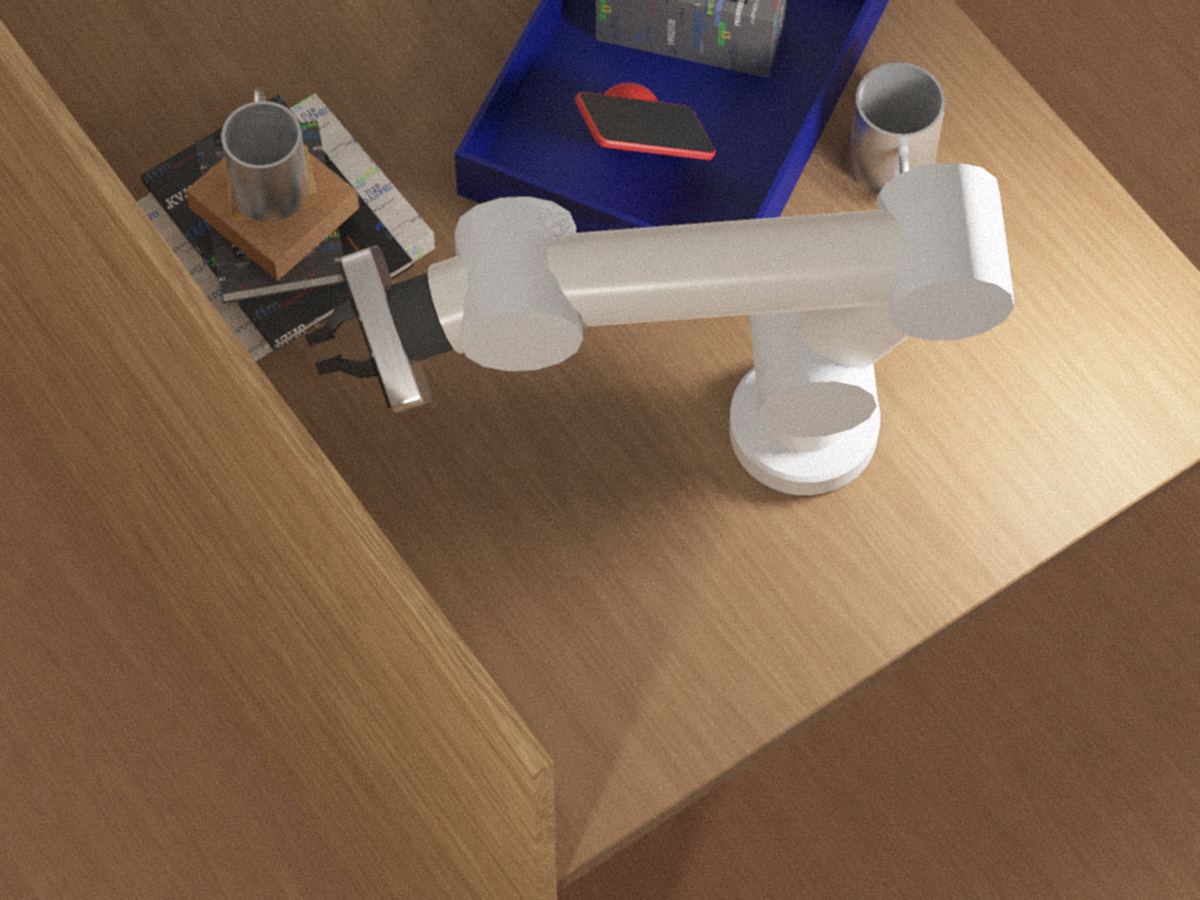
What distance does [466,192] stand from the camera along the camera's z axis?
132.21 inches

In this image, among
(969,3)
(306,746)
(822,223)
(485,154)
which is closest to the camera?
(822,223)

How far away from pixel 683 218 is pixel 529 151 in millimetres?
171

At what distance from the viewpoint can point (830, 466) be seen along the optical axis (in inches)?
125.64

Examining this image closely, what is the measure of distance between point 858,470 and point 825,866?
830 mm

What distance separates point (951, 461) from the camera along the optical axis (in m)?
3.234

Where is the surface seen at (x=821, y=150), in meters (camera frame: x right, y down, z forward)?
(0.220, -0.298, 3.395)

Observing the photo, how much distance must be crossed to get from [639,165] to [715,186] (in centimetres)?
7.9

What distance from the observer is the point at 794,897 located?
3.887 m

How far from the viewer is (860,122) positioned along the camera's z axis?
329.7 centimetres

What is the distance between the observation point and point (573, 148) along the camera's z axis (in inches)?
133.55

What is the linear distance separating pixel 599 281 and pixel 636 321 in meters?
0.056

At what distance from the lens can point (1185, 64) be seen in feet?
14.491

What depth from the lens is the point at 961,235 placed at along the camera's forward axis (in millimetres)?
2916

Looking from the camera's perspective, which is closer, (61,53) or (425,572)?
(425,572)

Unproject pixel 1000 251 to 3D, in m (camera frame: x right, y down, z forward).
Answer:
(0.344, -0.171, 2.934)

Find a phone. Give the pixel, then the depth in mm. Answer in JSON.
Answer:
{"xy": [644, 125], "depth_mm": 3294}

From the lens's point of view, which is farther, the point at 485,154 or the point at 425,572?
the point at 485,154
